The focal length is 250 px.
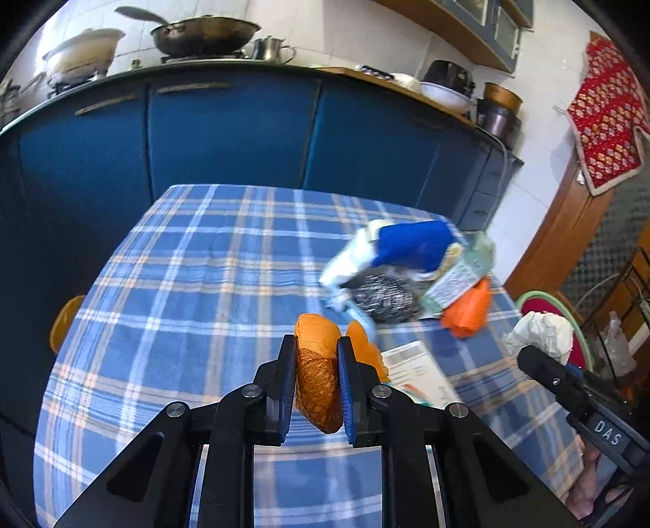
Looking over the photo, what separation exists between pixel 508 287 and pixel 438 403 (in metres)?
1.416

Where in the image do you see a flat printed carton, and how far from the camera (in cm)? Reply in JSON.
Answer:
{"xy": [422, 373], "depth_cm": 17.6}

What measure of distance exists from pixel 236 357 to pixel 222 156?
474 millimetres

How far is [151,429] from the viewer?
5.0 cm

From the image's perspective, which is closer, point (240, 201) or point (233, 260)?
point (233, 260)

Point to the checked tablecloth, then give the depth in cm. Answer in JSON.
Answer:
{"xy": [183, 284], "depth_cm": 22.6}

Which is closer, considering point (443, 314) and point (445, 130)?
point (443, 314)

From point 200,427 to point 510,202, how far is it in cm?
160.4

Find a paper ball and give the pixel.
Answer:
(540, 331)

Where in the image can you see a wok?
(202, 34)

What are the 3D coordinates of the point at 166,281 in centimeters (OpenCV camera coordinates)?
(-15.8, 0.4, 22.4)

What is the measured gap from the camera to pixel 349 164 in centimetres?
63.5

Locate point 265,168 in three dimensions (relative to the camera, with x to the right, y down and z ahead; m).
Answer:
(-0.130, -0.262, 0.551)

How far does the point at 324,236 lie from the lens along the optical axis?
1.088 feet

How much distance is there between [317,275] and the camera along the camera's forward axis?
0.893ft

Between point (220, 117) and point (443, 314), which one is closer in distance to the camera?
point (443, 314)

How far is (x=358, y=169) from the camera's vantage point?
0.657m

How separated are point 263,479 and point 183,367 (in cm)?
10.3

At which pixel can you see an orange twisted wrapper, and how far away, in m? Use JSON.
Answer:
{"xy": [319, 377], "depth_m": 0.097}

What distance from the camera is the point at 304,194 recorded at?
1.393ft

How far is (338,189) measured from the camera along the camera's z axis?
2.230ft

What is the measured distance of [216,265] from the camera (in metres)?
0.256
